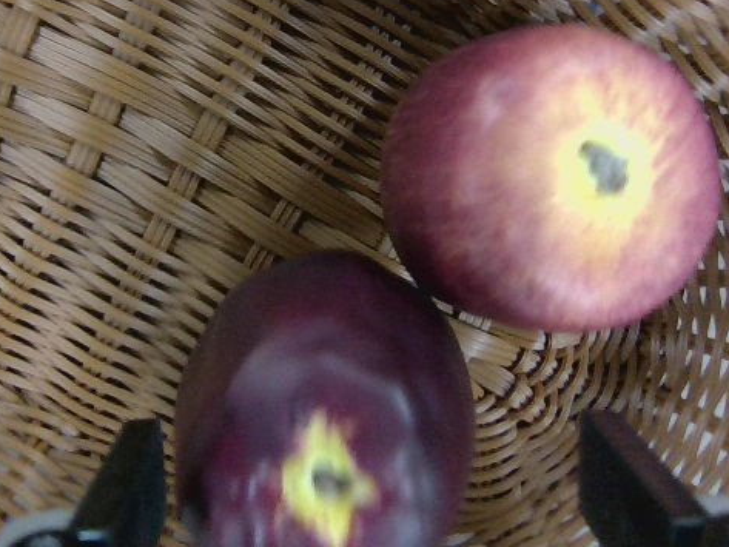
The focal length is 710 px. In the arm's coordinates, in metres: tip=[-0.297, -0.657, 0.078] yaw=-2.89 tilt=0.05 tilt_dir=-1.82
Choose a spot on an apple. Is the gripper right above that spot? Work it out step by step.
Apple: pixel (552, 185)
Spot straight below the gripper: (368, 440)
Offset right in the image ≈ 0.037 m
Offset up in the image ≈ 0.057 m
Image right, in the arm's axes = (cos(yaw), sin(yaw)) = (cos(-2.89), sin(-2.89)) = (-0.969, -0.249)
Image up, in the arm's axes = (-sin(yaw), cos(yaw)) = (0.249, -0.969)
Move = offset right * image right + offset up * image up = 0.037 * (-0.969, -0.249) + 0.057 * (0.249, -0.969) = (-0.022, -0.064) m
Goal = tip + move = (-0.297, -0.657) + (-0.022, -0.064) = (-0.319, -0.721) m
Distance to move = sqrt((-0.022)^2 + (-0.064)^2) = 0.068 m
Lined up (within 0.02 m)? 0.068 >= 0.02, so no
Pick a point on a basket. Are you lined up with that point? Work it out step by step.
Basket: pixel (124, 39)
Spot straight below the gripper: (368, 440)
Offset right in the image ≈ -0.067 m
Offset up in the image ≈ 0.098 m
Image right, in the arm's axes = (cos(yaw), sin(yaw)) = (cos(-2.89), sin(-2.89)) = (-0.969, -0.249)
Image up, in the arm's axes = (-sin(yaw), cos(yaw)) = (0.249, -0.969)
Move = offset right * image right + offset up * image up = -0.067 * (-0.969, -0.249) + 0.098 * (0.249, -0.969) = (0.089, -0.078) m
Goal = tip + move = (-0.297, -0.657) + (0.089, -0.078) = (-0.208, -0.735) m
Distance to move = sqrt(0.089^2 + (-0.078)^2) = 0.118 m
Lined up (within 0.02 m)? 0.118 >= 0.02, so no
